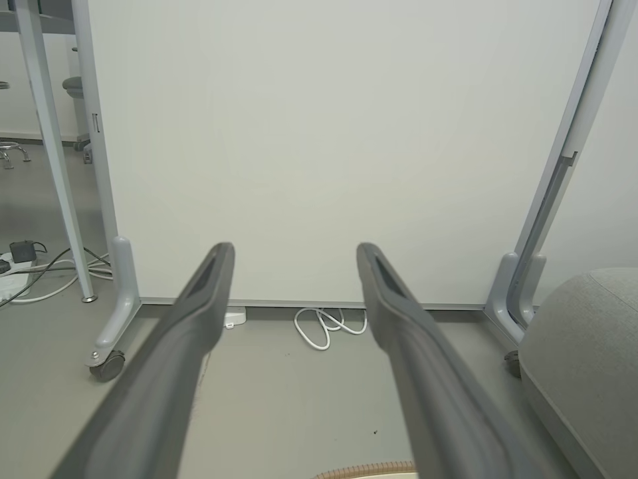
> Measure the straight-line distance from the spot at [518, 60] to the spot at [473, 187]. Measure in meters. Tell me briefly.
distance from the spot at [518, 60] to the spot at [473, 187] is roughly 0.270 m
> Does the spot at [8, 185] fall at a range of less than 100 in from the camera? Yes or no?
yes
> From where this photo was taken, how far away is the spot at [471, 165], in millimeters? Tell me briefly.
Measured from the camera, the spot at [471, 165] is 736 mm away.
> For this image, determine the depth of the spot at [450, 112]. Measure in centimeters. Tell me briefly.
The spot at [450, 112] lies at roughly 68.1 cm from the camera.
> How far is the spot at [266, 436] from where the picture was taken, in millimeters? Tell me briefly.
The spot at [266, 436] lies at roughly 607 mm from the camera.
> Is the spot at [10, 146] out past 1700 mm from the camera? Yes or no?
yes
